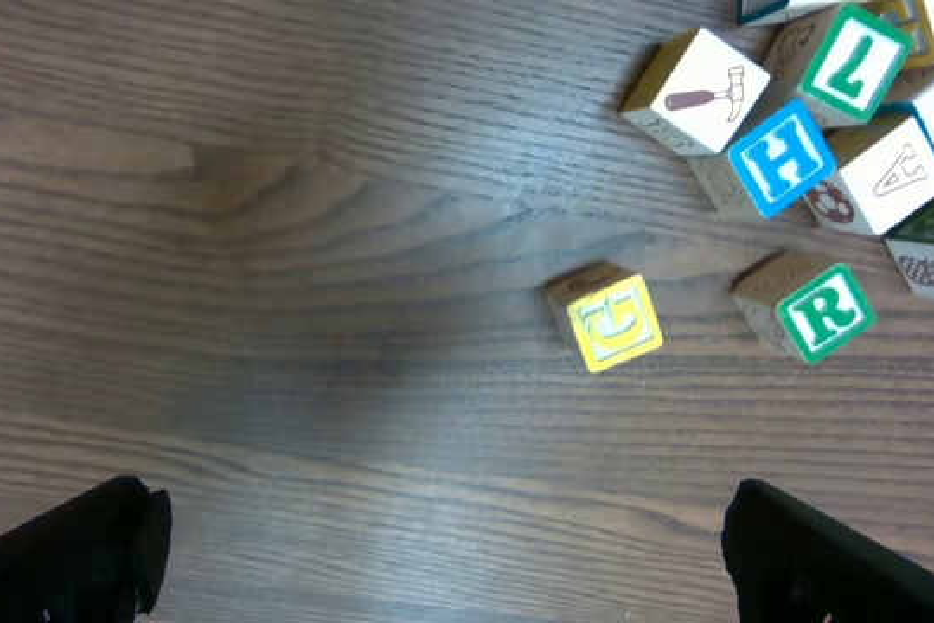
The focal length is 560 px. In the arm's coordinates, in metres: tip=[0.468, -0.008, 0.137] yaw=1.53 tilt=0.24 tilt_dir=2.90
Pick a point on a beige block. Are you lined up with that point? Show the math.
Beige block: at (694, 96)
Spot straight below the gripper: (406, 318)
Error right in the image: about 0.097 m
Error up in the image: about 0.084 m
Image right, in the arm's axes = (cos(yaw), sin(yaw)) = (cos(1.53), sin(1.53)) = (0.041, 0.999)
Image up, in the arm's axes = (-sin(yaw), cos(yaw)) = (-0.999, 0.041)
Move = error right * image right + error up * image up = 0.097 * (0.041, 0.999) + 0.084 * (-0.999, 0.041) = (-0.080, 0.100) m
Target = tip + move = (0.468, -0.008) + (-0.080, 0.100) = (0.388, 0.092) m
Length of the move = sqrt((-0.080)^2 + 0.100^2) = 0.128 m
Lined up (within 0.02 m)? 0.128 >= 0.02, so no
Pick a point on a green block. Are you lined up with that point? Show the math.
Green block: at (825, 312)
Spot straight below the gripper: (406, 318)
Error right in the image: about 0.157 m
Error up in the image: about 0.009 m
Image right, in the arm's axes = (cos(yaw), sin(yaw)) = (cos(1.53), sin(1.53)) = (0.041, 0.999)
Image up, in the arm's axes = (-sin(yaw), cos(yaw)) = (-0.999, 0.041)
Move = error right * image right + error up * image up = 0.157 * (0.041, 0.999) + 0.009 * (-0.999, 0.041) = (-0.003, 0.157) m
Target = tip + move = (0.468, -0.008) + (-0.003, 0.157) = (0.465, 0.149) m
Length of the move = sqrt((-0.003)^2 + 0.157^2) = 0.157 m
Lined up (within 0.02 m)? 0.157 >= 0.02, so no
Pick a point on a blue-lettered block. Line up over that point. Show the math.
Blue-lettered block: at (775, 163)
Spot straight below the gripper: (406, 318)
Error right in the image: about 0.128 m
Error up in the image: about 0.063 m
Image right, in the arm's axes = (cos(yaw), sin(yaw)) = (cos(1.53), sin(1.53)) = (0.041, 0.999)
Image up, in the arm's axes = (-sin(yaw), cos(yaw)) = (-0.999, 0.041)
Move = error right * image right + error up * image up = 0.128 * (0.041, 0.999) + 0.063 * (-0.999, 0.041) = (-0.058, 0.130) m
Target = tip + move = (0.468, -0.008) + (-0.058, 0.130) = (0.410, 0.122) m
Length of the move = sqrt((-0.058)^2 + 0.130^2) = 0.142 m
Lined up already (within 0.02 m)? 0.142 >= 0.02, so no
